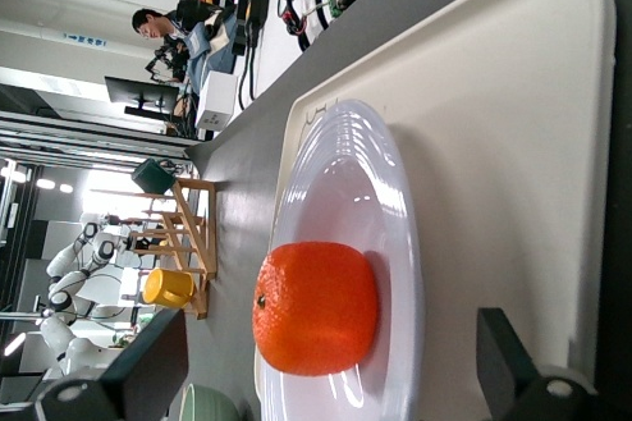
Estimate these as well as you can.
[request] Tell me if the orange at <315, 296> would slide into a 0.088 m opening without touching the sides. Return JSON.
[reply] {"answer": true}
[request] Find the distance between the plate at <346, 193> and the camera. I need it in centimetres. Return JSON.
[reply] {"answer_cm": 29}
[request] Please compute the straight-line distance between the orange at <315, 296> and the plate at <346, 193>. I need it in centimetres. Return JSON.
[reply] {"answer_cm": 7}
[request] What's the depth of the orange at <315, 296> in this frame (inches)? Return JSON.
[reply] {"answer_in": 9}
